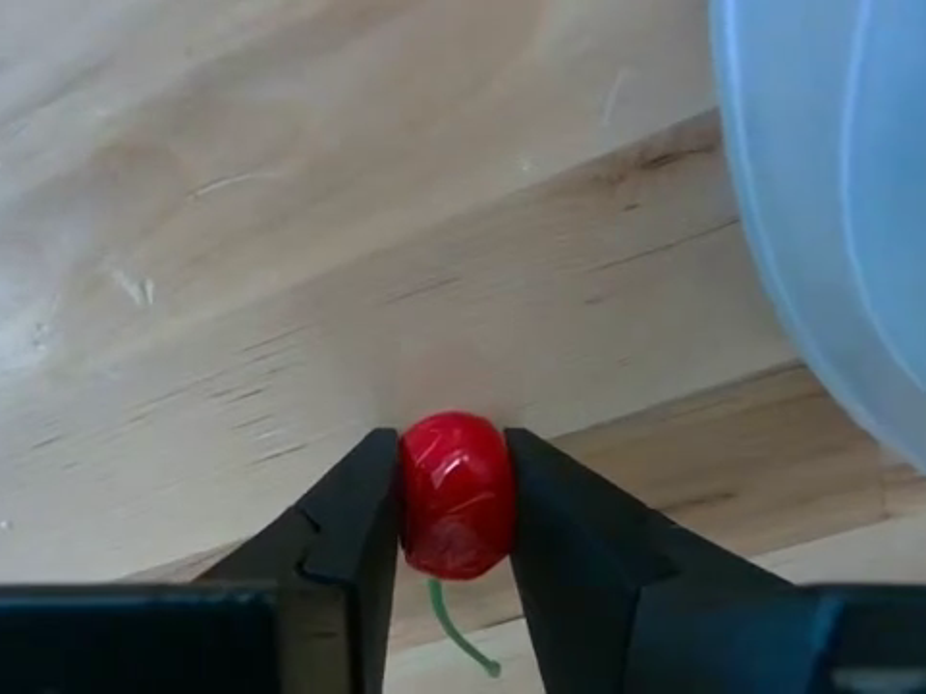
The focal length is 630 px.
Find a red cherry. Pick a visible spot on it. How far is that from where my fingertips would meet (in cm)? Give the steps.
Where the fingertips would meet: pixel (462, 462), depth ≈ 11.0 cm
Red cherry: pixel (458, 536), depth ≈ 9.5 cm
Ahead = object depth - fingertip depth = 9.5 - 11.0 = -1.5 cm
Right of the fingertips ≈ -0.2 cm
Down from the fingertips ≈ 0.9 cm
Straight-line distance = √(ahead² + right² + down²) = √((-1.5)² + (-0.2)² + 0.9²) = 1.8 cm
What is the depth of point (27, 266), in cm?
9.5
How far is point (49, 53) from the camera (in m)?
0.080
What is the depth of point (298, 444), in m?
0.111
